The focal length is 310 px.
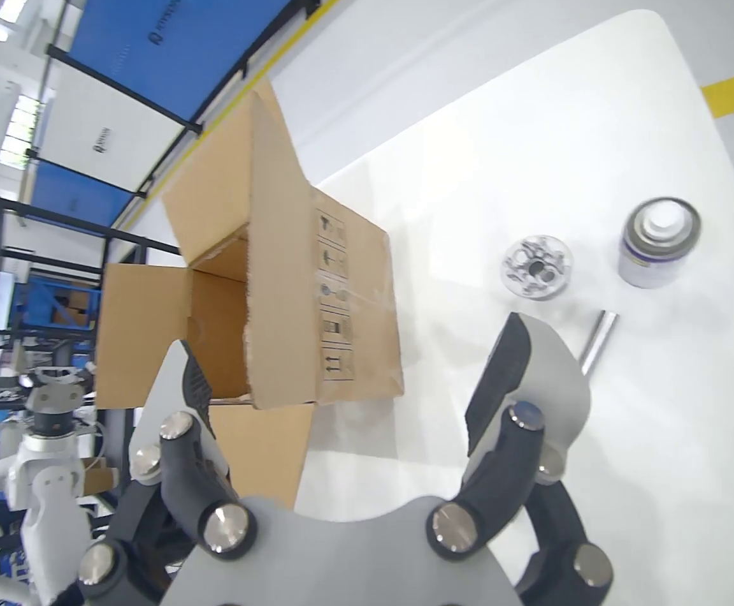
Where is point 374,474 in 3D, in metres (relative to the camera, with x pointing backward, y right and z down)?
(-0.415, 0.008, 0.238)

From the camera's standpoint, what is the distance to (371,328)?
379mm

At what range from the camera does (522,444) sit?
0.069 meters

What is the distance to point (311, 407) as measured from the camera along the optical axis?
29.2 centimetres

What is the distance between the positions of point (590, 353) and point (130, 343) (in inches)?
23.41

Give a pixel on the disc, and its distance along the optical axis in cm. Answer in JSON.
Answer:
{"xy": [536, 265], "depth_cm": 28.6}

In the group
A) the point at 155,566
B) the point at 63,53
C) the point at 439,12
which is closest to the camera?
the point at 155,566

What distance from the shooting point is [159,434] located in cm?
7.6

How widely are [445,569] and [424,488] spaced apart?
0.368 metres

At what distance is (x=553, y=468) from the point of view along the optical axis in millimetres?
74

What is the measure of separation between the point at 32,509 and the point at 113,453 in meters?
0.418

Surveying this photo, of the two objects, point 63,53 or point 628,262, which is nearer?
point 628,262

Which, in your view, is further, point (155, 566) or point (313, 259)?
point (313, 259)

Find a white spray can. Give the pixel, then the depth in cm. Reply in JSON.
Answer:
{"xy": [657, 242], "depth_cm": 19.9}

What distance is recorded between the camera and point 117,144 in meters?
2.663

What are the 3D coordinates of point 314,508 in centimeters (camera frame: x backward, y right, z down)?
(-46.7, -8.3, 32.2)

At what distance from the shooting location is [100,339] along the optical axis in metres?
0.427

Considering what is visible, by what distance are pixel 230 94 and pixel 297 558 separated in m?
3.192

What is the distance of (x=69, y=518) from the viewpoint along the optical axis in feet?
1.362
